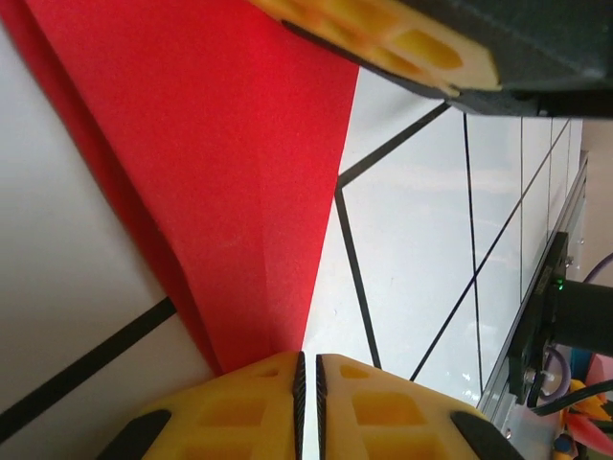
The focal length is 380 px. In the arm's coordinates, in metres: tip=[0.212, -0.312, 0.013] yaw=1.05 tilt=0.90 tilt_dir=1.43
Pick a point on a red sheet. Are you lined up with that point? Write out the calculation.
Red sheet: pixel (205, 117)
Going straight down, the gripper lands at: (286, 359)
Gap right in the picture ≈ -0.023 m
Gap up in the picture ≈ 0.060 m
Picture right, in the arm's axes = (cos(yaw), sin(yaw)) = (cos(1.05), sin(1.05)) = (0.498, 0.867)
Picture up, in the arm's axes = (-sin(yaw), cos(yaw)) = (-0.867, 0.498)
Move = gap right × picture right + gap up × picture up = -0.023 × (0.498, 0.867) + 0.060 × (-0.867, 0.498) = (-0.063, 0.010) m
Goal = tip + move = (0.212, -0.312) + (-0.063, 0.010) = (0.149, -0.302) m
Distance to move = √((-0.063)² + 0.010²) = 0.064 m
Lined up (within 0.02 m)? 0.064 ≥ 0.02, so no
